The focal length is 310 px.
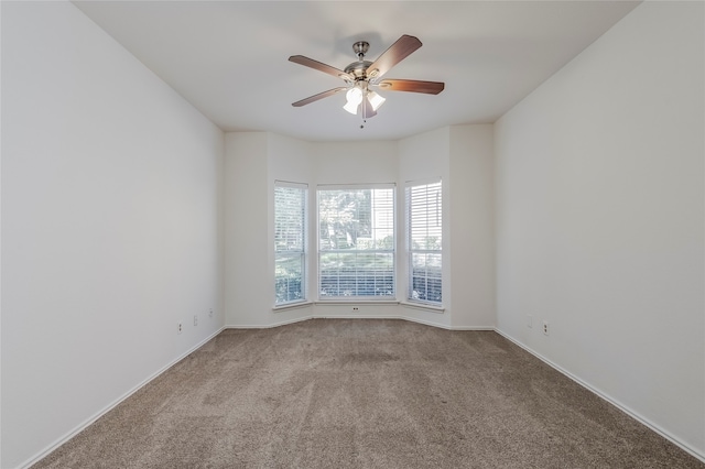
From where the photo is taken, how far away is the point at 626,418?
2072mm

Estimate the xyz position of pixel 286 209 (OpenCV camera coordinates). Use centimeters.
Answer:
(-96, -36, 459)

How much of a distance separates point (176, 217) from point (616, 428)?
12.8 feet

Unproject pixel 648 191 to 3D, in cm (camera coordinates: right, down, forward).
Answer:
(186, -27, 198)

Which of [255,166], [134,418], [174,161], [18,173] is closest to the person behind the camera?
[18,173]

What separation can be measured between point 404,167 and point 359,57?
240cm

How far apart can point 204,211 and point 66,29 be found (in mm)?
2094

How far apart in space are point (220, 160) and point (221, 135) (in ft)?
1.11

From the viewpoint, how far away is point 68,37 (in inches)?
77.4

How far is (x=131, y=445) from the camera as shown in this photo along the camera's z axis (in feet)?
6.11

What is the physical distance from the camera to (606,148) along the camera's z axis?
2.30 meters

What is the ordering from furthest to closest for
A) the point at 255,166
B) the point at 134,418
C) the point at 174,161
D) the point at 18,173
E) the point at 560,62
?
the point at 255,166 → the point at 174,161 → the point at 560,62 → the point at 134,418 → the point at 18,173

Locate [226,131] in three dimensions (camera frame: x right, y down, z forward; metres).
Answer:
(-1.74, -1.42, 4.34)

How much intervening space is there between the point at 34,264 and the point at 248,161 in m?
2.89

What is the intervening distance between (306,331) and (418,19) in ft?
11.6

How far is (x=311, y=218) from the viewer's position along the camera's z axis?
4.81 metres

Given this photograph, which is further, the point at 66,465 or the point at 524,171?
the point at 524,171

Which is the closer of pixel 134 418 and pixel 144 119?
pixel 134 418

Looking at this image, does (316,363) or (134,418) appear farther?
(316,363)

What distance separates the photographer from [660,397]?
6.29 feet

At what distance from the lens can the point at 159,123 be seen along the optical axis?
2.90m

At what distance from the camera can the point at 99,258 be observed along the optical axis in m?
2.19

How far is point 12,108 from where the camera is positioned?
1628mm
